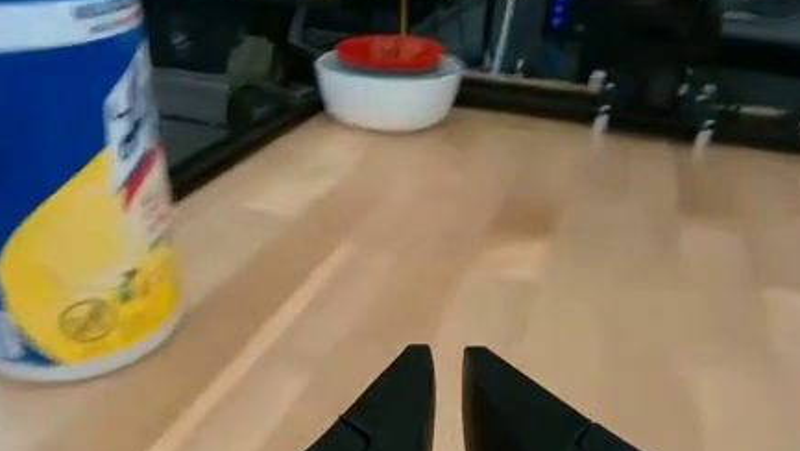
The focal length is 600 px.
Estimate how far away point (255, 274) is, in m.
0.393
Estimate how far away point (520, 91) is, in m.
0.739
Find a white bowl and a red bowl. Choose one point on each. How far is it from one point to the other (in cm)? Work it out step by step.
White bowl: at (379, 102), depth ≈ 61.1 cm
Red bowl: at (375, 50), depth ≈ 66.7 cm
Offset across the image ≈ 7.4 cm
Depth offset = 66.7 - 61.1 = 5.6 cm
Distance = sqrt(offset across the image^2 + depth offset^2) = sqrt(7.4^2 + 5.6^2) = 9.3 cm
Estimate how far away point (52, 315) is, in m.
0.275
